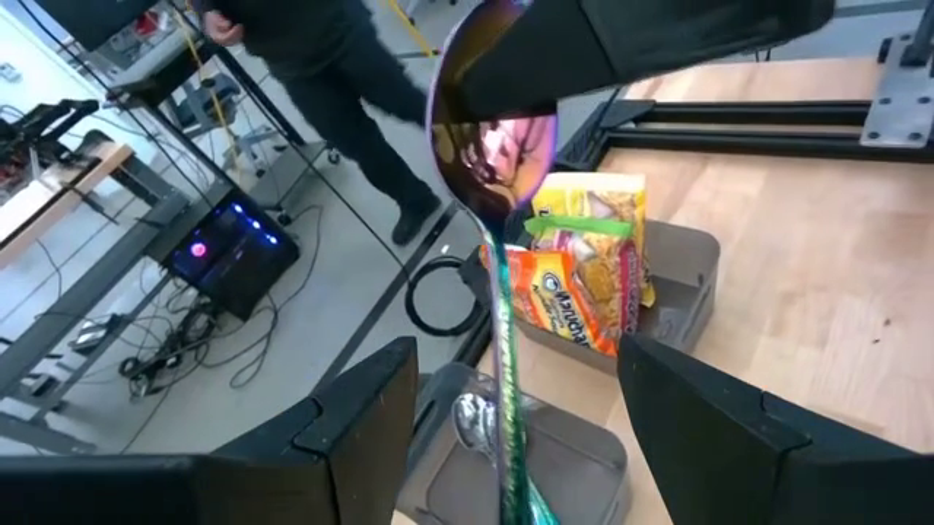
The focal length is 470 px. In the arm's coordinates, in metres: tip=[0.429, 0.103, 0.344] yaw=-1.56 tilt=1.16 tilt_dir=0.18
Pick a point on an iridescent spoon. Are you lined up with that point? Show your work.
Iridescent spoon: pixel (496, 139)
Spot straight below the gripper: (514, 349)
Error right in the image ≈ 0.007 m (as if seen from straight overhead; perspective puts the point's pixel left of the landing spot)
Error up in the image ≈ 0.042 m
Image right, in the arm's axes = (cos(yaw), sin(yaw)) = (cos(-1.56), sin(-1.56)) = (0.011, -1.000)
Image up, in the arm's axes = (-sin(yaw), cos(yaw)) = (1.000, 0.011)
Move = error right * image right + error up * image up = 0.007 * (0.011, -1.000) + 0.042 * (1.000, 0.011) = (0.042, -0.007) m
New position = tip + move = (0.429, 0.103) + (0.042, -0.007) = (0.471, 0.096) m
Distance to move = sqrt(0.042^2 + (-0.007)^2) = 0.043 m
Lined up (within 0.02 m)? 0.043 >= 0.02, so no
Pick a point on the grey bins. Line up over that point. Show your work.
Grey bins: pixel (688, 277)
Spot straight below the gripper: (514, 349)
Error right in the image ≈ 0.099 m
Error up in the image ≈ 0.266 m
Image right, in the arm's axes = (cos(yaw), sin(yaw)) = (cos(-1.56), sin(-1.56)) = (0.011, -1.000)
Image up, in the arm's axes = (-sin(yaw), cos(yaw)) = (1.000, 0.011)
Move = error right * image right + error up * image up = 0.099 * (0.011, -1.000) + 0.266 * (1.000, 0.011) = (0.267, -0.096) m
New position = tip + move = (0.429, 0.103) + (0.267, -0.096) = (0.696, 0.007) m
Distance to move = sqrt(0.267^2 + (-0.096)^2) = 0.284 m
Lined up before moving (within 0.02 m)? 0.284 >= 0.02, so no
